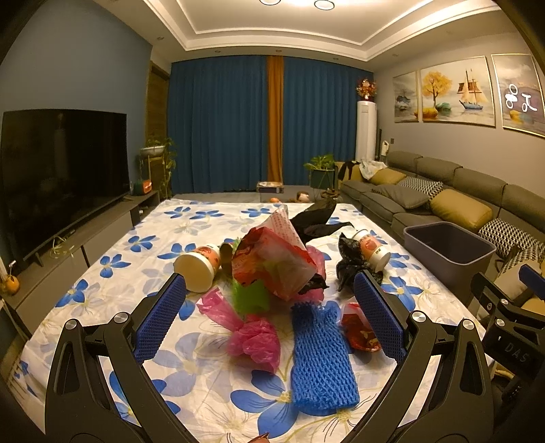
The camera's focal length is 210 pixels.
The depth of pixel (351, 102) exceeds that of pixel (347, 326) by 2.851 metres.
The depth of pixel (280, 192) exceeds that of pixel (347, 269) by 1.609 metres.
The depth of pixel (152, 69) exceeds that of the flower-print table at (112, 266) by 1.720 metres.
